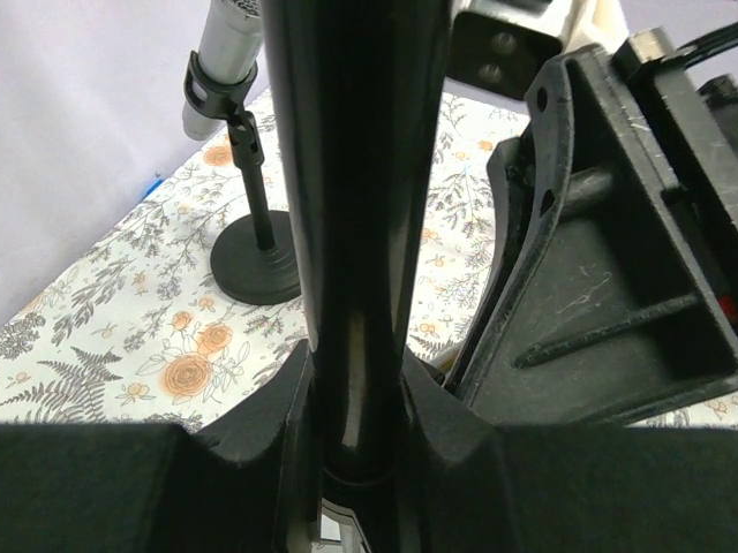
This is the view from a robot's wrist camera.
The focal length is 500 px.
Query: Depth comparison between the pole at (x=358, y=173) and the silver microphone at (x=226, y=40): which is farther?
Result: The silver microphone.
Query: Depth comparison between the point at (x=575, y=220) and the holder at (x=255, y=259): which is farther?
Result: The holder at (x=255, y=259).
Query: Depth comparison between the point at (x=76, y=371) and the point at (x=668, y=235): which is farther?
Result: The point at (x=76, y=371).
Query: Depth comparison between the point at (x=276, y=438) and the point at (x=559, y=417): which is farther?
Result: The point at (x=559, y=417).
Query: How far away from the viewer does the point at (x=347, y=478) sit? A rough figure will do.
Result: Approx. 126 mm.
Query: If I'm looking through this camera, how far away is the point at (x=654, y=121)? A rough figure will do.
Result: Approx. 139 mm.
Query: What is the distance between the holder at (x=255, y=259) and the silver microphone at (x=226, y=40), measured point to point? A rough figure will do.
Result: Approx. 227 mm.
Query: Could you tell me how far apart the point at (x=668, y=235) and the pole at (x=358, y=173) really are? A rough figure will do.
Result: Approx. 99 mm.
